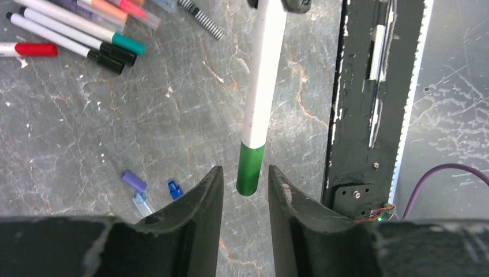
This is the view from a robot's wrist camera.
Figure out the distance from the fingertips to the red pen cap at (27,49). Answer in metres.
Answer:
0.252
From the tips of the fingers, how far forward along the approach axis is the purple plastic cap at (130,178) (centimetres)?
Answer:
7.3
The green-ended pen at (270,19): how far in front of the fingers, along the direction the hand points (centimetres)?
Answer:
2.4
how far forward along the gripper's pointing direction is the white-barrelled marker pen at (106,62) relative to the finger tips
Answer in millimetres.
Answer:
143
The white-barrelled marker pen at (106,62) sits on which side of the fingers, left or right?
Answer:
left
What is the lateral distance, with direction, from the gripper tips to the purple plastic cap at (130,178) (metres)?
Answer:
left: 0.139
